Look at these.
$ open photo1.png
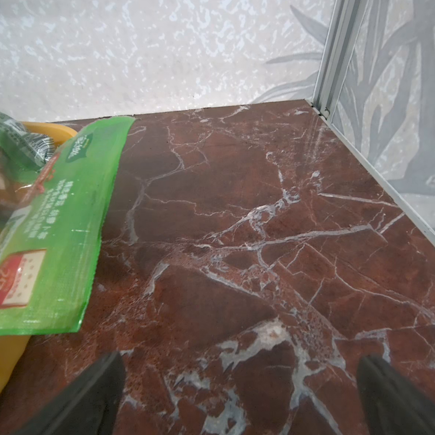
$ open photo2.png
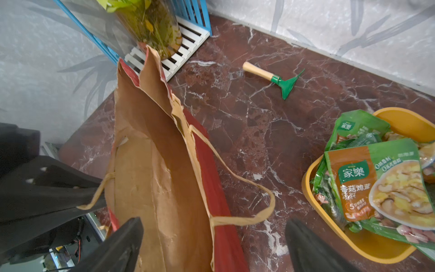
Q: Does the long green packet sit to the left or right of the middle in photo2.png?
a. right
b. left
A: a. right
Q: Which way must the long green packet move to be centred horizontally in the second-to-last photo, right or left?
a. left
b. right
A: b. right
